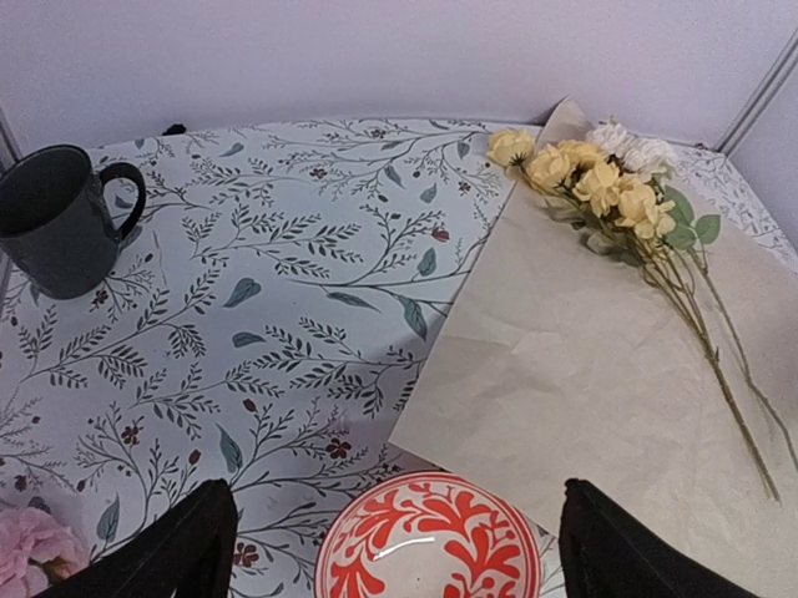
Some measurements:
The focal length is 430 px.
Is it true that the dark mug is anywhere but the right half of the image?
yes
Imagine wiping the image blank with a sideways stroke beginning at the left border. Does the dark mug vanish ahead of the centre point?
yes
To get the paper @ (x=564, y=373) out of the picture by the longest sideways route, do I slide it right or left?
left
